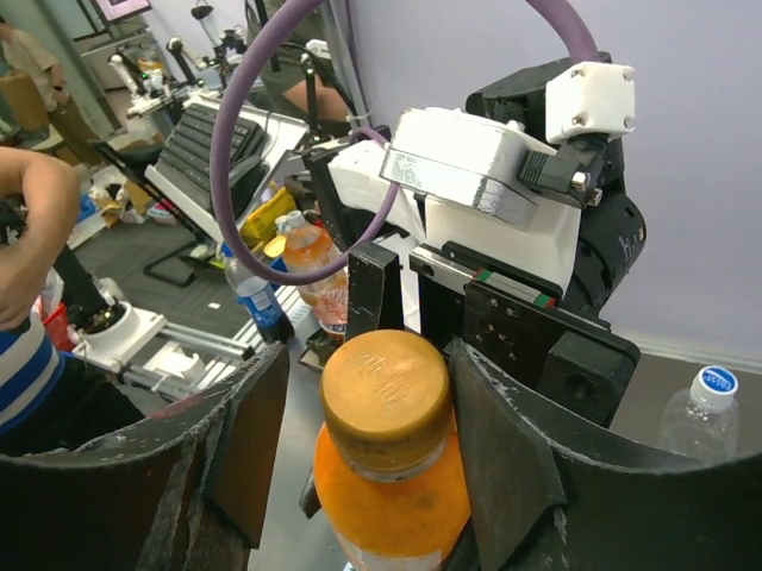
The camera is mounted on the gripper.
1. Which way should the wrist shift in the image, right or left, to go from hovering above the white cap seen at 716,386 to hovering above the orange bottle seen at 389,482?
Left
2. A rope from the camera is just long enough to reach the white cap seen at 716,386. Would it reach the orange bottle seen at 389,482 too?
Yes
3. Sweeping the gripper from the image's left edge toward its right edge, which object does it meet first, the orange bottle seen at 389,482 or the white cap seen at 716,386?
The orange bottle
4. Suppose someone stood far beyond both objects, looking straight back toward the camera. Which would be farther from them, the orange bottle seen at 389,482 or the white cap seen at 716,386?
The orange bottle
